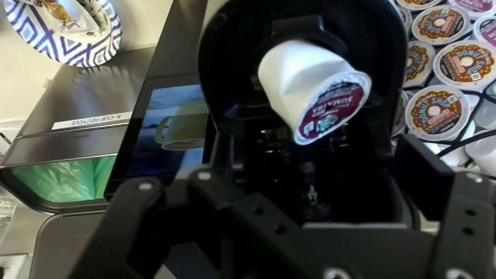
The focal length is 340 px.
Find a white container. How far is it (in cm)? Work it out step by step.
Location: (316, 89)
Edge pixels: (274, 110), (345, 61)
Span in pixels = √((345 - 274)² + (110 - 61)²) = 86 px
Actual span ≈ 4.4 cm
Depth = focal length × actual span / span in pixels = 340 × 4.4 / 86 = 17.4 cm
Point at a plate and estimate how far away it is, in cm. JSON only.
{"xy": [79, 53], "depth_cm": 53.3}
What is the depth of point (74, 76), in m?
0.533
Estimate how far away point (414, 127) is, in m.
0.306
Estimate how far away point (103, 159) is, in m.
0.542
